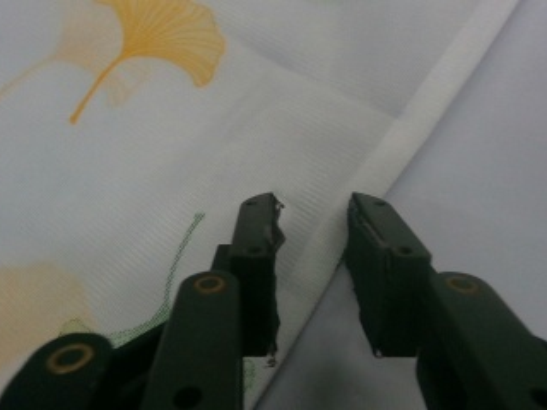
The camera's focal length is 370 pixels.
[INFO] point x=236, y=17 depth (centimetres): 17.2
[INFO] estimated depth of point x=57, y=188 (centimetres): 15.2
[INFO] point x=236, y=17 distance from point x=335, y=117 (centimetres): 7.1
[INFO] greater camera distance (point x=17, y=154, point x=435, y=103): point x=17, y=154
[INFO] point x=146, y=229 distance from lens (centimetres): 13.1
